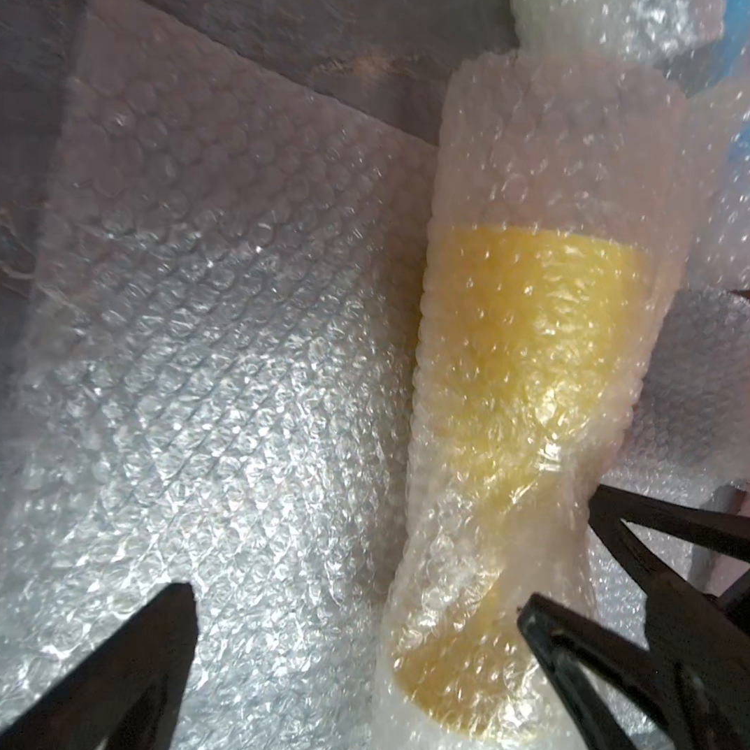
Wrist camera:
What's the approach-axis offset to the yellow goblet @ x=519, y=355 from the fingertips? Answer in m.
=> 0.08 meters
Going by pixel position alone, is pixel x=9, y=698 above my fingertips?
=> no
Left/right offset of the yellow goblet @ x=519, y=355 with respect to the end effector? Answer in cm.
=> right: 3 centimeters
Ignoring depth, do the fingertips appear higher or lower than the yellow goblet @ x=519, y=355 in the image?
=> lower
